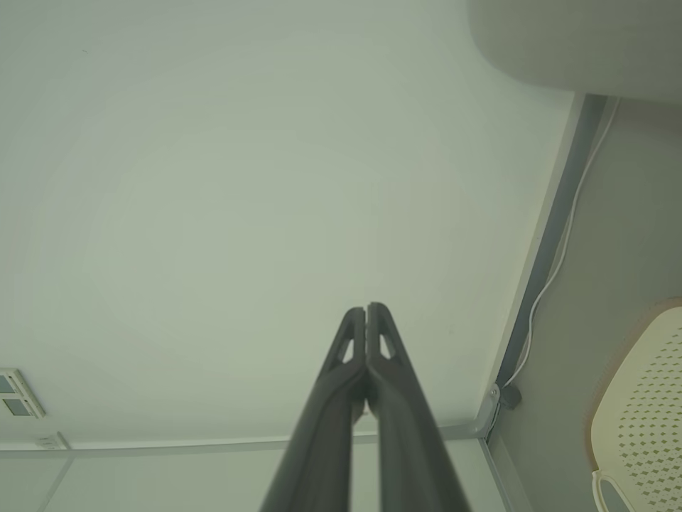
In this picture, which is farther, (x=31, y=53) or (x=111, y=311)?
(x=111, y=311)

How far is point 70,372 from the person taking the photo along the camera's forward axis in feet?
2.800

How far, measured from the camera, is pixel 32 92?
59.6 cm

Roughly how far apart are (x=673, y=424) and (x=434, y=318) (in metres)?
0.477

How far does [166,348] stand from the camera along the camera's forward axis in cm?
83.1

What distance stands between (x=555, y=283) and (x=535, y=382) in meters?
0.258

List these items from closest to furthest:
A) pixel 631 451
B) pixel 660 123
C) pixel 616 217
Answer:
pixel 631 451 → pixel 660 123 → pixel 616 217

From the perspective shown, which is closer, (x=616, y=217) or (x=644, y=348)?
(x=644, y=348)

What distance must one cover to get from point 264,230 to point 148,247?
23.3cm

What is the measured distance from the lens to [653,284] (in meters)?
0.514

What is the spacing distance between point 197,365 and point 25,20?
704 mm

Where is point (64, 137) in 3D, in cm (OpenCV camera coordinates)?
(-47.2, -20.1, 62.8)

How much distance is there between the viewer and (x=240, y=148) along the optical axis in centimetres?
65.7

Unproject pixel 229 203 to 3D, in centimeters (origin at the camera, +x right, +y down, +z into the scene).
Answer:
(-21.6, -10.0, 69.5)

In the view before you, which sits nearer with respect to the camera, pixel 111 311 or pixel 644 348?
pixel 644 348

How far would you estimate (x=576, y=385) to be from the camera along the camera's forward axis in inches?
26.74

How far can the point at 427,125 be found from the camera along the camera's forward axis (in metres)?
0.662

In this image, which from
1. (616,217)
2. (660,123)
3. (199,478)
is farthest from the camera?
(199,478)

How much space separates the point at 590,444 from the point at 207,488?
0.921m

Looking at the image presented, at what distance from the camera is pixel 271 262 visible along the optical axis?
752 millimetres

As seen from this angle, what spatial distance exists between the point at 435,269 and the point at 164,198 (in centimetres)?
56.5

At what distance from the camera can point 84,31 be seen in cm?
56.5

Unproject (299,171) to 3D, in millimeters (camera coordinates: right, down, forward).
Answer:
(-80, -157, 681)
